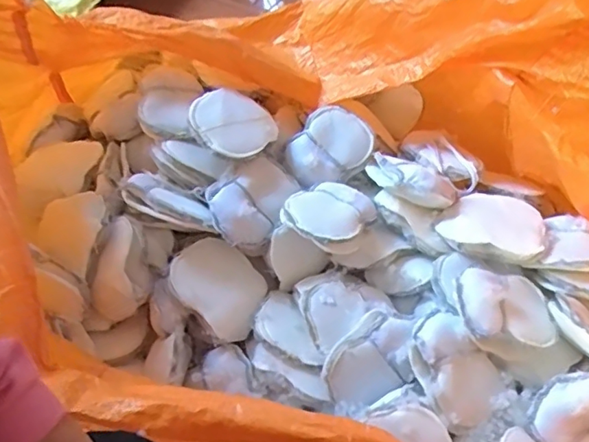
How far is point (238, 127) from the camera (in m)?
0.959
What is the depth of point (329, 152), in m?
1.043
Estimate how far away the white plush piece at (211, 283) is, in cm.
93.6
